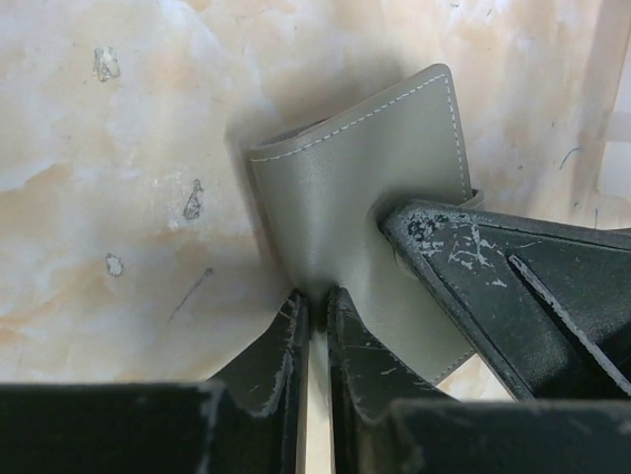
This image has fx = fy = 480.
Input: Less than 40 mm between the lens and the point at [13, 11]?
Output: no
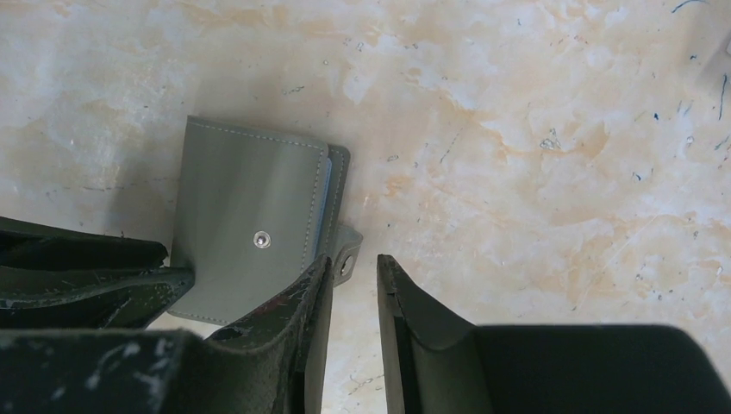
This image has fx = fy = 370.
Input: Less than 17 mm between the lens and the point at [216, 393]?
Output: no
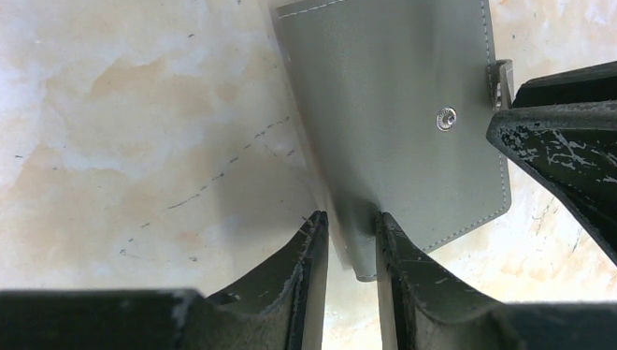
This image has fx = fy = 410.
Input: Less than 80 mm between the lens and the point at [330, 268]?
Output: no
